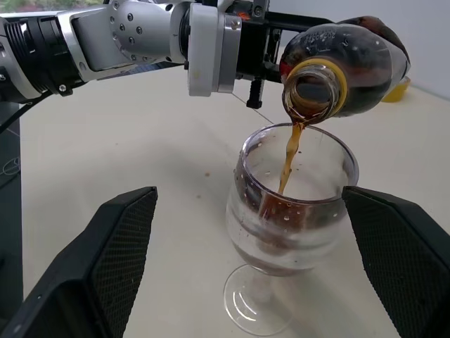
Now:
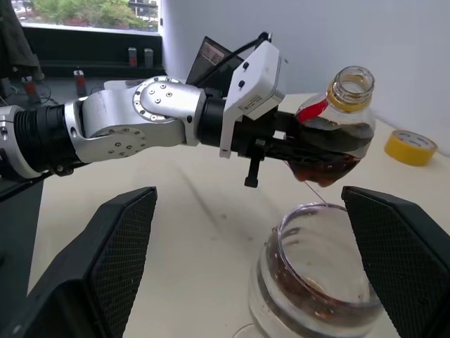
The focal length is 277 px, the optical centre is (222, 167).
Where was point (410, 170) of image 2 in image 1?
[389, 106]
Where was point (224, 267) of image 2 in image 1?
[216, 217]
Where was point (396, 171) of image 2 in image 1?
[376, 109]
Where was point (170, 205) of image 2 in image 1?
[156, 169]
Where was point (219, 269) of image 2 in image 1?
[211, 219]
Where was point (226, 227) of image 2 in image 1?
[214, 182]
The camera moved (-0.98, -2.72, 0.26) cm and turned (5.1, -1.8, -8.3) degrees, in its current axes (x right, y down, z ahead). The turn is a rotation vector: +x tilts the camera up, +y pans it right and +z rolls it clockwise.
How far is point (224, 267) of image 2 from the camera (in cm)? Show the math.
Match in image 1: (216, 217)
Lens distortion: small
With the camera's turn undone = (216, 217) rotated by (-5.1, 1.8, 8.3) degrees = (216, 242)
Parallax in y = 242 − 267 = -25 px
Pixels from centre = 242 − 167 = 75 px
Depth = (focal length × move down − pixels from centre × move ahead) / parallax = (277 × (-2.72) − 75 × 0.26) / (-25) = (-753.44 − 19.5) / (-25) = -772.94 / (-25) = 30.9 cm
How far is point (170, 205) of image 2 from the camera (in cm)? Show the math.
Match in image 1: (156, 169)
Lens distortion: small
With the camera's turn undone = (156, 169) rotated by (-5.1, 1.8, 8.3) degrees = (164, 185)
Parallax in y = 185 − 205 = -20 px
Pixels from centre = 185 − 167 = 18 px
Depth = (focal length × move down − pixels from centre × move ahead) / parallax = (277 × (-2.72) − 18 × 0.26) / (-20) = (-753.44 − 4.68) / (-20) = -758.12 / (-20) = 37.9 cm
